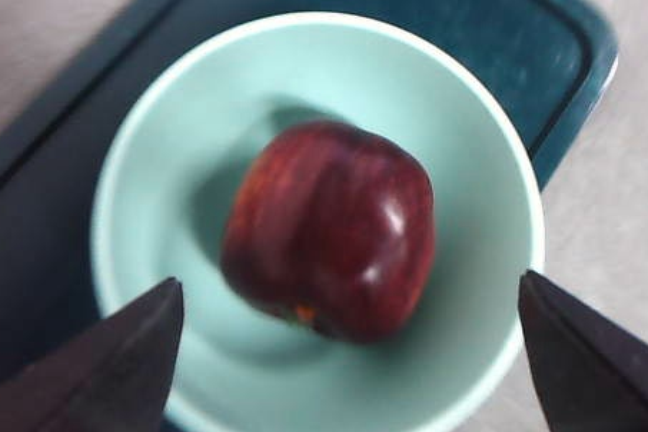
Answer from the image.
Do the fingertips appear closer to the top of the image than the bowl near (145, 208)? No.
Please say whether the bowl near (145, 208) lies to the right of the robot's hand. no
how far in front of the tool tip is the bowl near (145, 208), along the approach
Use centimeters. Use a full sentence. The approach depth from the fingertips to the bowl near (145, 208) is about 6.8 centimeters.
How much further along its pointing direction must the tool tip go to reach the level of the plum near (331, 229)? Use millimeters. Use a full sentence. The axial distance from the jaws to the plum near (331, 229) is 59 millimeters.
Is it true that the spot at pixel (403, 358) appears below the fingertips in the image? Yes.
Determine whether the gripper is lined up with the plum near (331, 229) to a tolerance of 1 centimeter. no
